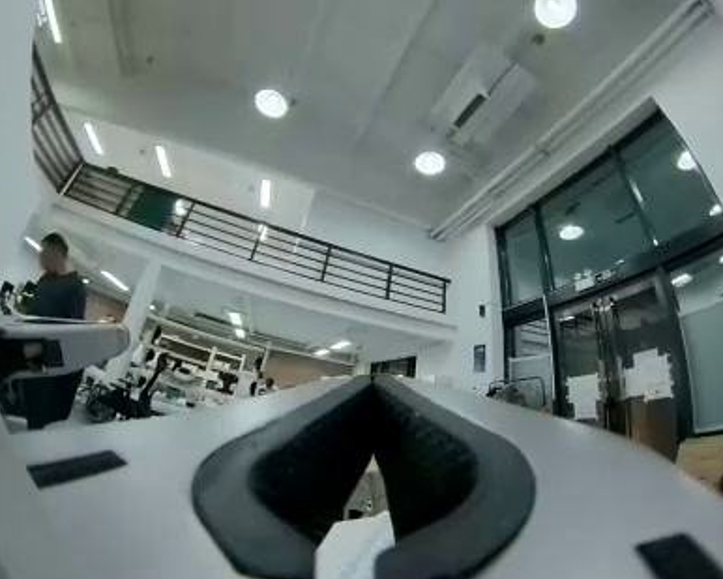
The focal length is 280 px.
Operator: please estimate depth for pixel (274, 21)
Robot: 3.25 metres.
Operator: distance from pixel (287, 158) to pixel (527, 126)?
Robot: 4.76 metres.
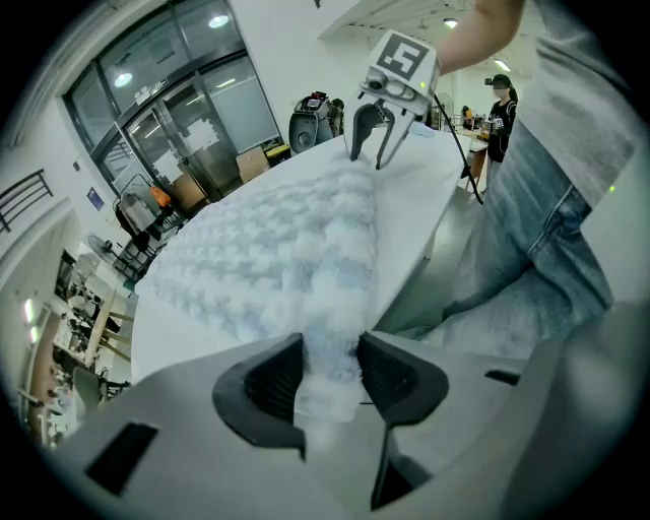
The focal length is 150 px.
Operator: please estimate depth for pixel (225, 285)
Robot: 0.14 metres.
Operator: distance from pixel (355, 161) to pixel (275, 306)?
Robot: 0.25 metres.
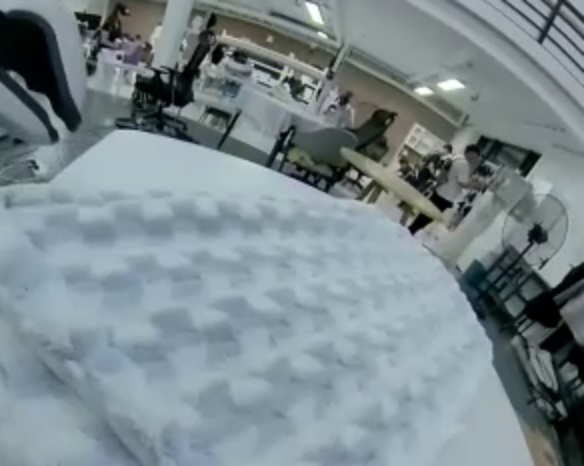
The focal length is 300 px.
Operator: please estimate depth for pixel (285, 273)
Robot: 0.27 metres.
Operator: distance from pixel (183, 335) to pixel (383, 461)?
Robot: 0.15 metres.
